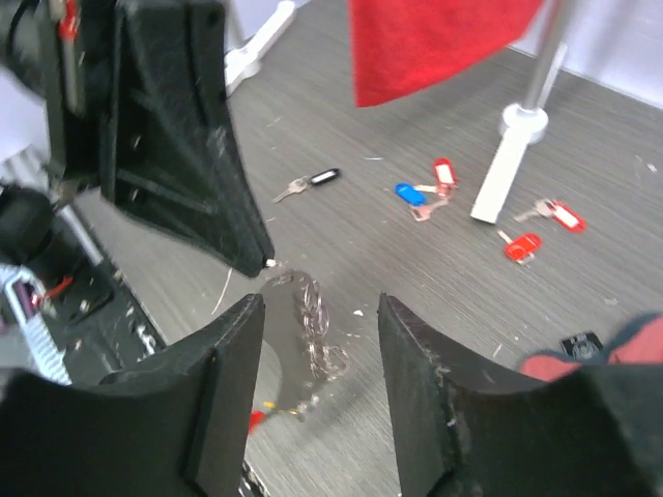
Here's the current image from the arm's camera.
From the wrist camera's view, which side of the blue-tagged key at (404,191) faces away from the gripper: right or left?
(A) left (B) right
B

If I draw an arrow from the blue-tagged key at (404,191) to the gripper, does it point right or left?
(A) right (B) left
B

